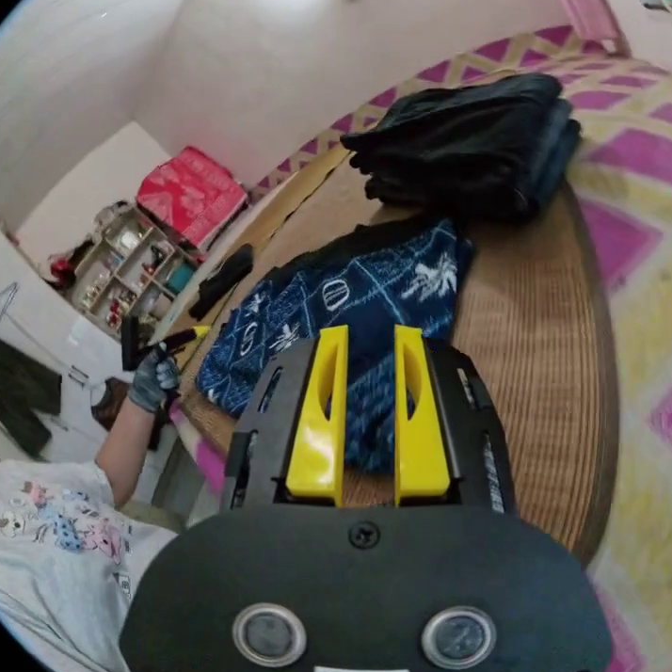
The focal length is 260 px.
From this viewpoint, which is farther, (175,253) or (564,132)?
(175,253)

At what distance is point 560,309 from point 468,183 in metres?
0.17

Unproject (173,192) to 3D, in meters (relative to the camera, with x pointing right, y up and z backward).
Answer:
(-1.774, 1.482, -2.338)

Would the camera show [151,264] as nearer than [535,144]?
No

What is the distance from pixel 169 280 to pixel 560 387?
326.8 cm

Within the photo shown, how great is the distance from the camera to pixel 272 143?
2.12 metres

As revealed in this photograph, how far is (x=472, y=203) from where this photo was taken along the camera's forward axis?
26.2 centimetres

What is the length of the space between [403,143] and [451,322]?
29.5 centimetres

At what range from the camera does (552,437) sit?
0.14m

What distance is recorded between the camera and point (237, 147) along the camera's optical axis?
227.3 cm

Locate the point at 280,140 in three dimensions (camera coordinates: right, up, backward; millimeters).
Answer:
(-562, 1774, -2060)

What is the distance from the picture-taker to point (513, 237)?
25.9 centimetres

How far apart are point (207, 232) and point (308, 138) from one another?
1.38m

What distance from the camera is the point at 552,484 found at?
0.400 feet

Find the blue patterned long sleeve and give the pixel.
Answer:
(342,295)

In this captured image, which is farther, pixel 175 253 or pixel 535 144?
pixel 175 253

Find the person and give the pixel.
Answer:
(41, 521)

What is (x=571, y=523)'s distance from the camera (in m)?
0.10

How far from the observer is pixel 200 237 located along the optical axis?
8.233ft
